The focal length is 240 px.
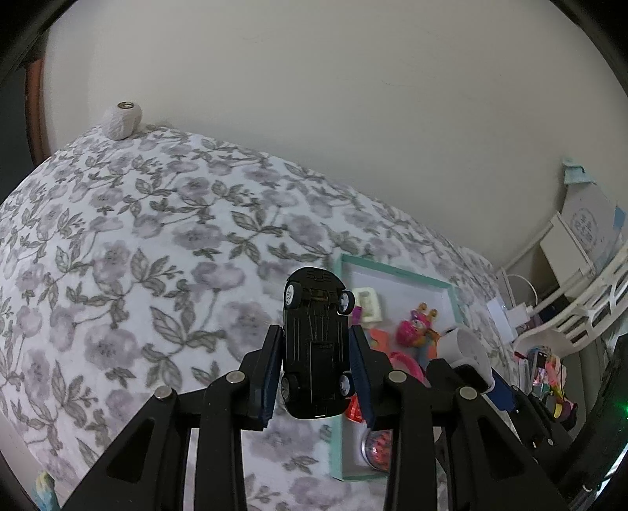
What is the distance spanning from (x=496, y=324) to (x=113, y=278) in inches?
28.36

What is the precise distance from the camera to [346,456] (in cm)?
20.8

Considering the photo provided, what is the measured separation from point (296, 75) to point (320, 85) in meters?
0.056

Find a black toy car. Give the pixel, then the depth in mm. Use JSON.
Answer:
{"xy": [316, 346], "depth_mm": 104}

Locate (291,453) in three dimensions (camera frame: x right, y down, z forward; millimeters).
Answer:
(-23, 190, 197)

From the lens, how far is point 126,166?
34.8 cm

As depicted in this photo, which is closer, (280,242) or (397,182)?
(280,242)

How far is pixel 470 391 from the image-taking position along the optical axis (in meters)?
0.061

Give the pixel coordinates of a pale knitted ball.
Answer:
(121, 120)

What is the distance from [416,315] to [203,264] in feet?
1.006

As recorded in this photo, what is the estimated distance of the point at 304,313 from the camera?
110mm

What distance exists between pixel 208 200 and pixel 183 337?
23.0 cm

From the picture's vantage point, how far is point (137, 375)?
0.187 meters

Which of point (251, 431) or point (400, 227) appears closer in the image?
point (251, 431)

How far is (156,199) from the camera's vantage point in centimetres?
32.7

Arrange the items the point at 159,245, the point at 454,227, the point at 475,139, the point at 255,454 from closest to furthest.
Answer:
the point at 255,454, the point at 159,245, the point at 475,139, the point at 454,227

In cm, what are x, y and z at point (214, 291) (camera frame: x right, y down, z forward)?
(-12.1, 2.6, 27.9)

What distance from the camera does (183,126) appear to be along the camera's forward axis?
1.601ft
